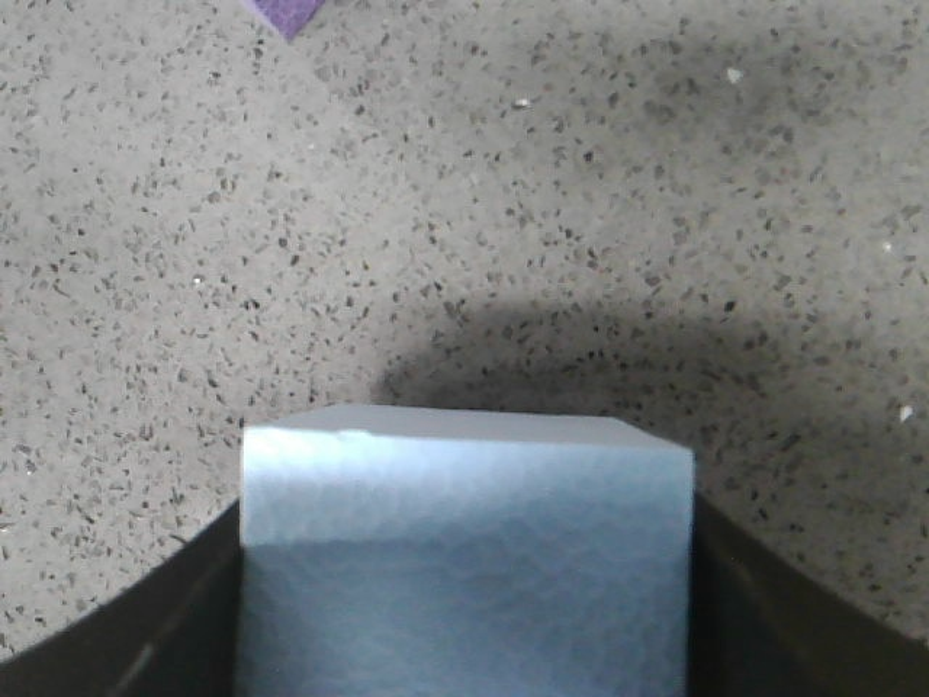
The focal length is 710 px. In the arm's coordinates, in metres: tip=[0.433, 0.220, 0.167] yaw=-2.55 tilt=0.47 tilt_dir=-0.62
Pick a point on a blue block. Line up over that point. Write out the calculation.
Blue block: pixel (437, 552)
Spot straight below the gripper: (478, 527)
Gap right in the image ~ -0.002 m
Gap up in the image ~ 0.001 m
Image right, in the arm's axes = (cos(yaw), sin(yaw)) = (cos(-2.55), sin(-2.55)) = (-0.830, -0.558)
Image up, in the arm's axes = (-sin(yaw), cos(yaw)) = (0.558, -0.830)
Move = gap right * image right + gap up * image up = -0.002 * (-0.830, -0.558) + 0.001 * (0.558, -0.830) = (0.002, 0.000) m
Target = tip + move = (0.433, 0.220) + (0.002, 0.000) = (0.435, 0.220) m
Length of the move = sqrt(0.002**2 + 0.000**2) = 0.002 m
Lined up already (within 0.02 m)? 0.002 < 0.02, so yes
